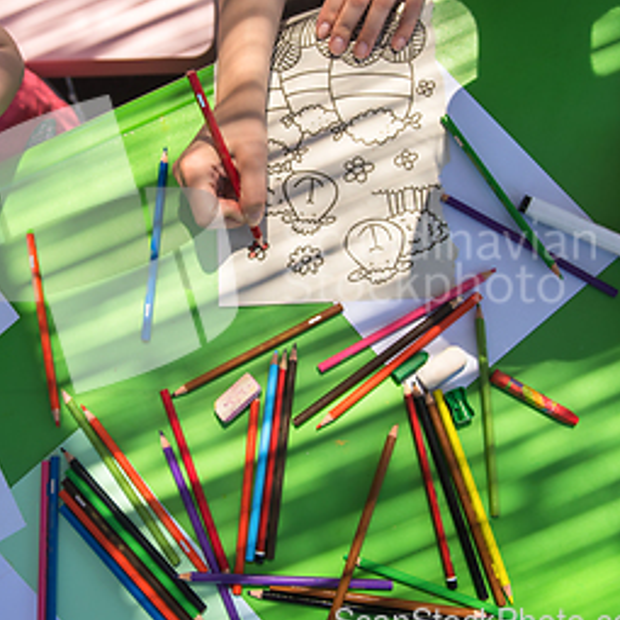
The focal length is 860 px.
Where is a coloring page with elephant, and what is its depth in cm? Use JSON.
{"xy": [351, 173], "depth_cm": 76.5}
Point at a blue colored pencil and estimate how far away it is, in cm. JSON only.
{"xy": [261, 460], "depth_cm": 70.2}
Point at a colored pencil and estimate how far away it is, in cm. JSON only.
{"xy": [451, 497], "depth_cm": 68.0}
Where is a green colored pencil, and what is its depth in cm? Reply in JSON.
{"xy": [487, 416], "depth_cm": 69.5}
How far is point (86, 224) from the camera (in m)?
0.784
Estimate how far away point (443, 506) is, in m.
0.684
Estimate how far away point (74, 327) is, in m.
0.754
